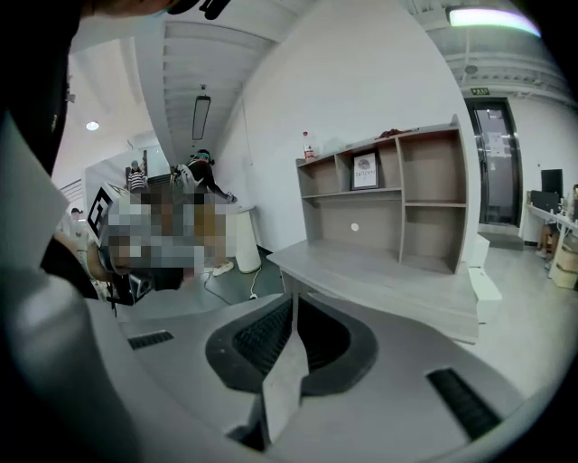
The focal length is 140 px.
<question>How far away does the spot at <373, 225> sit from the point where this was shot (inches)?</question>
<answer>approx. 28.5 in</answer>
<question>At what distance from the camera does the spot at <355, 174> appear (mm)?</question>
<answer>approx. 699 mm</answer>
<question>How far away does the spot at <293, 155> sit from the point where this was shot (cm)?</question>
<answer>approx. 111.3 cm</answer>
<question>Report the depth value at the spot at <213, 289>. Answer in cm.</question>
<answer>approx. 141.0 cm</answer>
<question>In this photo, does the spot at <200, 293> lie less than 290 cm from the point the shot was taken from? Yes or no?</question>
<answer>yes</answer>
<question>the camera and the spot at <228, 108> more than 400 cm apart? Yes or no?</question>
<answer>no</answer>
